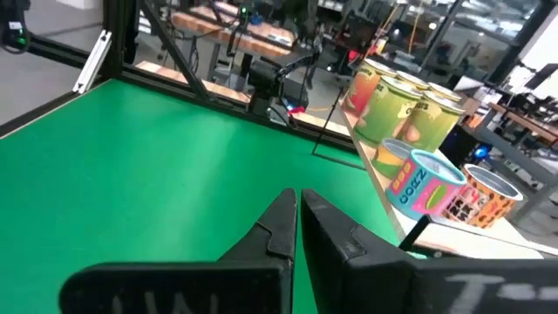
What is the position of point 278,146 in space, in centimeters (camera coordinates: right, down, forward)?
(0.2, -2.5, 66.6)

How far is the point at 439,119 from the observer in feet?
1.37

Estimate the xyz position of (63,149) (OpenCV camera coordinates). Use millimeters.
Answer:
(-326, -11, 428)

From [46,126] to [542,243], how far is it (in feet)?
11.78

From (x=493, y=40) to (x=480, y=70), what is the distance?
38.9 centimetres

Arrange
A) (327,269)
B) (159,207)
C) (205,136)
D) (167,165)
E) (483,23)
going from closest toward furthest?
(327,269) < (159,207) < (167,165) < (205,136) < (483,23)

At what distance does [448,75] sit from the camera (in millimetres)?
4075

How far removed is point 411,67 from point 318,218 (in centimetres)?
463.9

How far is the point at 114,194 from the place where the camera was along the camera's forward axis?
38.8 cm

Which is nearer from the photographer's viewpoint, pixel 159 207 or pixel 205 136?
pixel 159 207

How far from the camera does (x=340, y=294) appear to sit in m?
0.06

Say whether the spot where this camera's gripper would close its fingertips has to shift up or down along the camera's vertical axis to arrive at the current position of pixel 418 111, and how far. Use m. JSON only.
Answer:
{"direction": "up", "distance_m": 0.088}

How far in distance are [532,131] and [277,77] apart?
3952 mm

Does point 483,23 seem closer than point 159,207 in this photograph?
No

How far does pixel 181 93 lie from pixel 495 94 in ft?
14.23

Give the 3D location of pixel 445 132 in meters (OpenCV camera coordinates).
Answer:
(0.252, -0.037, 0.423)

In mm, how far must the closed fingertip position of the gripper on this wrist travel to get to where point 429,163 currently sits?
271

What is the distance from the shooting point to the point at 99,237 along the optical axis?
12.99 inches

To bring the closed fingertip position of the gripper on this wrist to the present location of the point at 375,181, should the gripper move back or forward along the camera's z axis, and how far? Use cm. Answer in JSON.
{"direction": "forward", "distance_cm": 26.2}

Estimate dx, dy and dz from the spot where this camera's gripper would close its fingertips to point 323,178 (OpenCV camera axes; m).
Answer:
(0.087, 0.028, 0.502)

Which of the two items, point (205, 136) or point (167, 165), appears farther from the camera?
point (205, 136)

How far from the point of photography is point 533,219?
291.0 cm

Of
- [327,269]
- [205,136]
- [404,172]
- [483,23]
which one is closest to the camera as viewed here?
[327,269]

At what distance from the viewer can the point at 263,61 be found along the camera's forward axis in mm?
691

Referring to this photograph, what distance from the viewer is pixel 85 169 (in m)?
0.41

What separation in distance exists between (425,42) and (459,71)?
2.212ft

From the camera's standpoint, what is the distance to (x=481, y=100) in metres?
3.92
